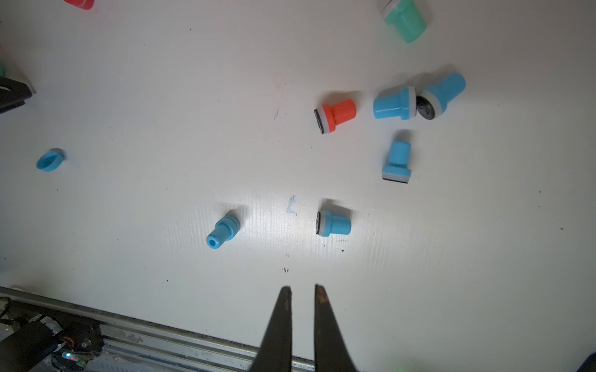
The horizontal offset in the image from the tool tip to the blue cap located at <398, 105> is eight centimetres to the right.
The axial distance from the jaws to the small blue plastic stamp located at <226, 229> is thirteen centimetres.
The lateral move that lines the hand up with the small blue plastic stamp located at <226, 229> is nine centimetres to the left.
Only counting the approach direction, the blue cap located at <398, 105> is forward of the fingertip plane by thirteen centimetres.
